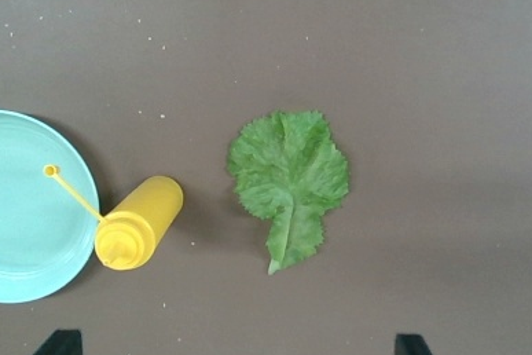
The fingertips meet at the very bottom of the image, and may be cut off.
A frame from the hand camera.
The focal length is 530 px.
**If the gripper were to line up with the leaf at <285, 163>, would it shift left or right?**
right

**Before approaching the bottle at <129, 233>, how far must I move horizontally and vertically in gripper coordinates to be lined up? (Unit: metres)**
left by 0.099, then down by 0.028

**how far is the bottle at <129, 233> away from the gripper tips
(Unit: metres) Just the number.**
0.257

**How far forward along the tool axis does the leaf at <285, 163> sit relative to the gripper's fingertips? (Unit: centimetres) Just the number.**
37.3

